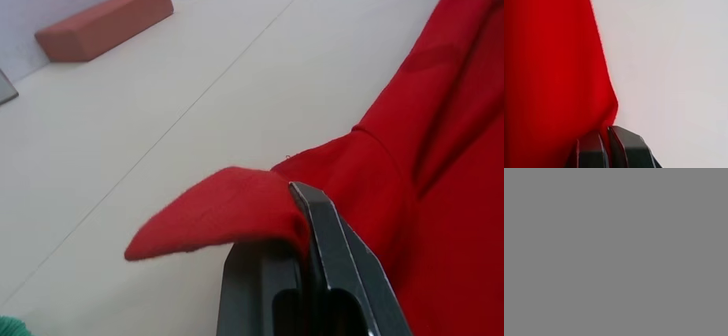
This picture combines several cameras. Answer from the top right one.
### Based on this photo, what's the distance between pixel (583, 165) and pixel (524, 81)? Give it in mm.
That's roughly 44 mm.

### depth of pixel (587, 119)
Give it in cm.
The depth is 10.1 cm.

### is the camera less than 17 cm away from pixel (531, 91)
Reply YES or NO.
YES

